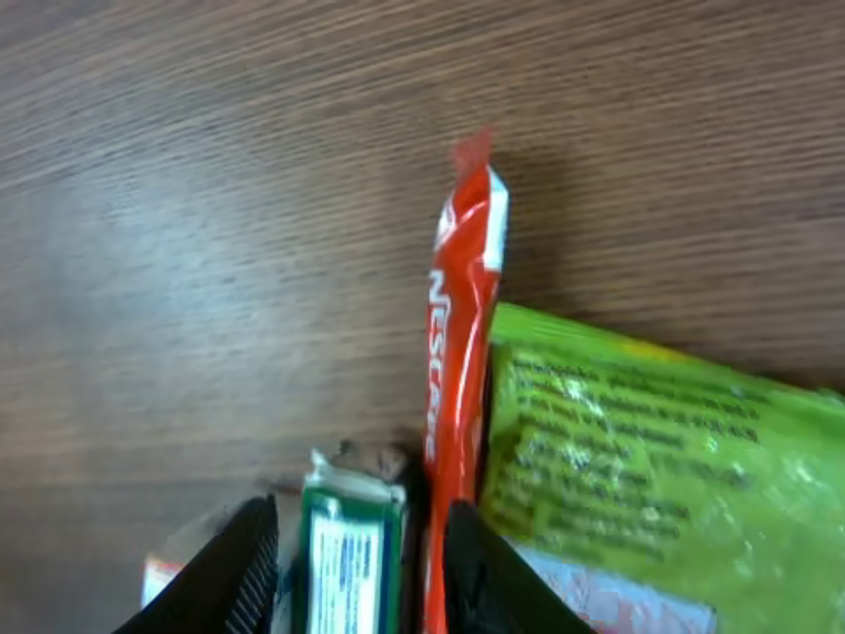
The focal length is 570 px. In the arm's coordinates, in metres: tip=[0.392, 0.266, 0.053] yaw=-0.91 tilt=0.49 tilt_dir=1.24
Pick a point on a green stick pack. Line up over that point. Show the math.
Green stick pack: pixel (351, 527)
Going straight down, the gripper lands at: (411, 455)
Error right in the image ≈ -0.010 m
Error up in the image ≈ -0.013 m
Image right, in the arm's axes = (cos(yaw), sin(yaw)) = (cos(-0.91), sin(-0.91)) = (0.614, -0.790)
Image up, in the arm's axes = (-sin(yaw), cos(yaw)) = (0.790, 0.614)
Move = error right × image right + error up × image up = -0.010 × (0.614, -0.790) + (-0.013) × (0.790, 0.614) = (-0.016, 0.000) m
New position = tip + move = (0.392, 0.266) + (-0.016, 0.000) = (0.376, 0.266) m
Length of the move = √((-0.016)² + 0.000²) = 0.016 m
Lined up already (within 0.02 m)? 0.016 < 0.02, so yes
